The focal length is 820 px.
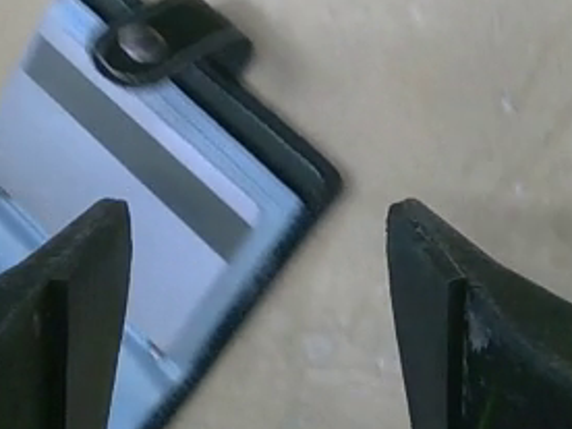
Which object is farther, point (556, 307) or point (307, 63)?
point (307, 63)

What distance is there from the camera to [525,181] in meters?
0.19

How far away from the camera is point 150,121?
0.22 metres

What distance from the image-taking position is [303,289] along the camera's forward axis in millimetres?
221

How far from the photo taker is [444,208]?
7.86 inches

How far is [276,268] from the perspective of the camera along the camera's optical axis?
0.22m

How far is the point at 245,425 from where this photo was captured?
0.24m

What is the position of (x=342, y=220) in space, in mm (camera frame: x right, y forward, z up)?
(15, 212, -1)

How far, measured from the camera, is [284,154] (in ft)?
0.68

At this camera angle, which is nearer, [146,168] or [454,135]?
[454,135]

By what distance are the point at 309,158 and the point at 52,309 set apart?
4.60 inches

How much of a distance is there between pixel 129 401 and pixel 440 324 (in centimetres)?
15.7

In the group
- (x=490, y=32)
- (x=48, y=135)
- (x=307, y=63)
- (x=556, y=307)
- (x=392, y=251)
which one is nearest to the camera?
(x=556, y=307)

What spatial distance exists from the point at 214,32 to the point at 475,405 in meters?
0.13

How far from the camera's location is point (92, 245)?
0.12 meters

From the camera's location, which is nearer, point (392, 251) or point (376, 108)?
point (392, 251)

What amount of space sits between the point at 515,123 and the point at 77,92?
0.395 ft

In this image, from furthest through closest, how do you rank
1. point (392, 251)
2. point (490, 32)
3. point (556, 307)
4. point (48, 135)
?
point (48, 135), point (490, 32), point (392, 251), point (556, 307)

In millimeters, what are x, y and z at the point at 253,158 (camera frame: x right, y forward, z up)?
(-8, 210, 15)

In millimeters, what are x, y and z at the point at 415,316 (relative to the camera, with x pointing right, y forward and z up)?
(20, 129, -16)

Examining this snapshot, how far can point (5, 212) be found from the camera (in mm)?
251

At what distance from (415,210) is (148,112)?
4.09 inches
